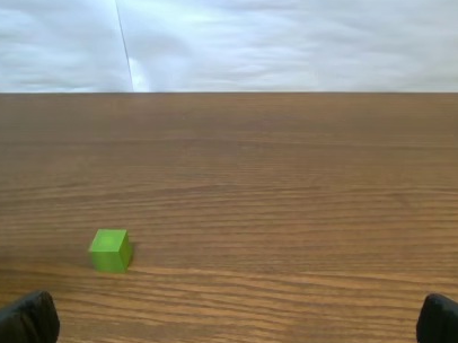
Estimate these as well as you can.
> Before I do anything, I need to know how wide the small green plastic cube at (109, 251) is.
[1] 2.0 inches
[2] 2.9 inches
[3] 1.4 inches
[3] 1.4 inches
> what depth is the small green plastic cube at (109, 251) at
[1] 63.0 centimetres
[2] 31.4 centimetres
[2] 31.4 centimetres
